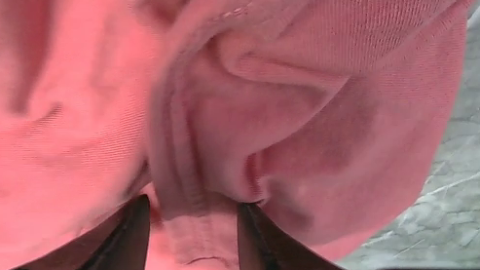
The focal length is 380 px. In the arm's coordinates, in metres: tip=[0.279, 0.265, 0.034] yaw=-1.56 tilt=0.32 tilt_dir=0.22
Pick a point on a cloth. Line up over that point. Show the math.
Cloth: at (211, 67)
Going straight down, the gripper lands at: (191, 205)
Gap right in the image ≈ 0.009 m
Gap up in the image ≈ 0.062 m
Image right, in the arm's axes = (cos(yaw), sin(yaw)) = (cos(-1.56), sin(-1.56)) = (0.011, -1.000)
Image up, in the arm's axes = (-sin(yaw), cos(yaw)) = (1.000, 0.011)
Move = gap right × image right + gap up × image up = 0.009 × (0.011, -1.000) + 0.062 × (1.000, 0.011) = (0.062, -0.008) m
Target = tip + move = (0.279, 0.265) + (0.062, -0.008) = (0.341, 0.257) m
Length of the move = √(0.062² + (-0.008)²) = 0.063 m
Lined up to begin with (within 0.02 m)? 0.063 ≥ 0.02, so no
